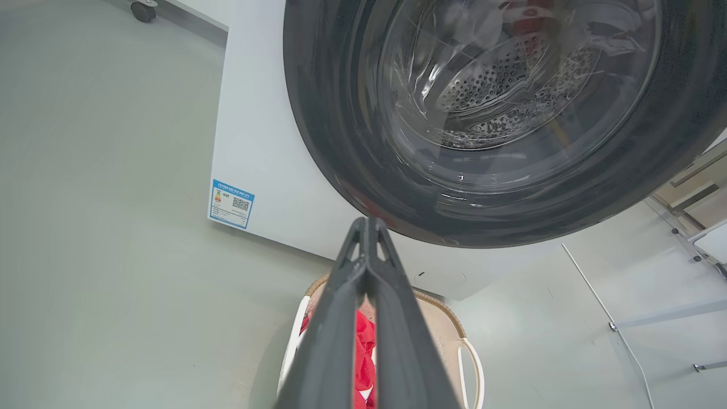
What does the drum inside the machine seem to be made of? It seems to be made of perforated metal.
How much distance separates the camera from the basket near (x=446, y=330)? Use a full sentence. From the viewpoint of this photo, the basket near (x=446, y=330) is 46.4 cm away.
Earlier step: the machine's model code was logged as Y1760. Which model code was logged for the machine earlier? The logged model code was Y1760.
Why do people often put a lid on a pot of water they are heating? A lid keeps heat in, so the water boils sooner.
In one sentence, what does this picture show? It shows a gripper above a basket with red and white contents, in front of a front-loading washing machine.
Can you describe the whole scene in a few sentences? A white front-loading washing machine with a dark round door stands on a pale grey floor, and a basket holding something red and white sits near it. Dark grey gripper fingers reach in from the bottom of the view. Some furniture on casters and a thin white cable can be seen toward the edges.
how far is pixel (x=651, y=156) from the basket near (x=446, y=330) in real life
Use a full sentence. In the real scene, the basket near (x=446, y=330) and pixel (x=651, y=156) are separated by 37.1 cm, point to point.
